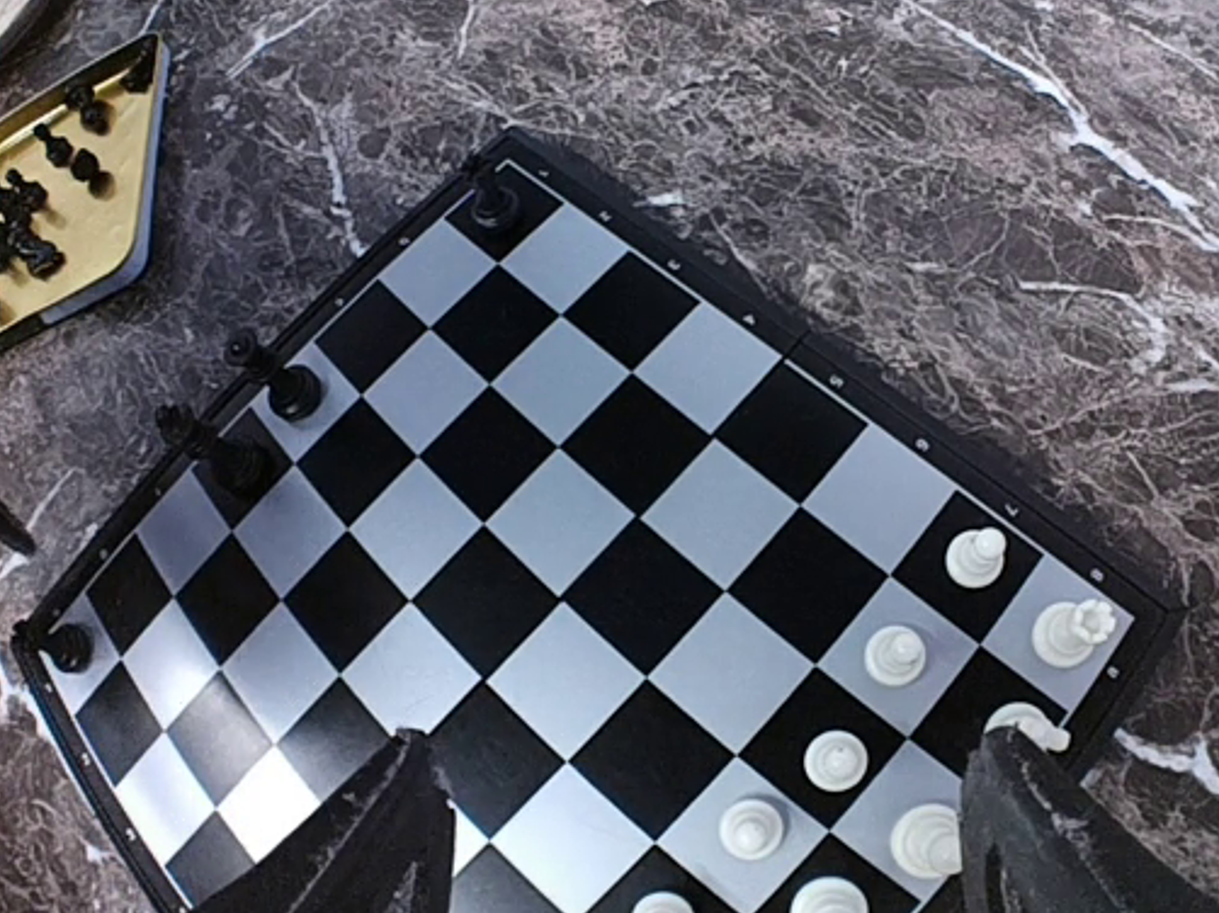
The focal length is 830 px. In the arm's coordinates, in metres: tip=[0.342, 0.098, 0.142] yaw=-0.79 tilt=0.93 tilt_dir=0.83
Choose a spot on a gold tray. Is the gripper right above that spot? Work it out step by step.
Gold tray: at (98, 231)
Spot straight below the gripper: (737, 768)
Offset right in the picture ≈ -0.303 m
Offset up in the picture ≈ 0.207 m
Picture right, in the arm's axes = (cos(yaw), sin(yaw)) = (cos(-0.79), sin(-0.79)) = (0.704, -0.710)
Picture up, in the arm's axes = (-sin(yaw), cos(yaw)) = (0.710, 0.704)
Move = offset right · picture right + offset up · picture up = -0.303 · (0.704, -0.710) + 0.207 · (0.710, 0.704) = (-0.066, 0.361) m
New position = tip + move = (0.342, 0.098) + (-0.066, 0.361) = (0.276, 0.459) m
Length of the move = √((-0.066)² + 0.361²) = 0.367 m
Lined up (within 0.02 m)? 0.367 ≥ 0.02, so no
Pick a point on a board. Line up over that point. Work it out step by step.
Board: at (593, 523)
Spot straight below the gripper: (737, 768)
Offset right in the picture ≈ -0.040 m
Offset up in the picture ≈ 0.068 m
Picture right, in the arm's axes = (cos(yaw), sin(yaw)) = (cos(-0.79), sin(-0.79)) = (0.704, -0.710)
Picture up, in the arm's axes = (-sin(yaw), cos(yaw)) = (0.710, 0.704)
Move = offset right · picture right + offset up · picture up = -0.040 · (0.704, -0.710) + 0.068 · (0.710, 0.704) = (0.020, 0.076) m
New position = tip + move = (0.342, 0.098) + (0.020, 0.076) = (0.362, 0.174) m
Length of the move = √(0.020² + 0.076²) = 0.079 m
Lined up already (within 0.02 m)? 0.079 ≥ 0.02, so no
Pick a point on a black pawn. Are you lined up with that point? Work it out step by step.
Black pawn: at (292, 384)
Spot straight below the gripper: (737, 768)
Offset right in the picture ≈ -0.142 m
Offset up in the picture ≈ 0.110 m
Picture right, in the arm's axes = (cos(yaw), sin(yaw)) = (cos(-0.79), sin(-0.79)) = (0.704, -0.710)
Picture up, in the arm's axes = (-sin(yaw), cos(yaw)) = (0.710, 0.704)
Move = offset right · picture right + offset up · picture up = -0.142 · (0.704, -0.710) + 0.110 · (0.710, 0.704) = (-0.022, 0.178) m
New position = tip + move = (0.342, 0.098) + (-0.022, 0.178) = (0.320, 0.276) m
Length of the move = √((-0.022)² + 0.178²) = 0.179 m
Lined up (within 0.02 m)? 0.179 ≥ 0.02, so no
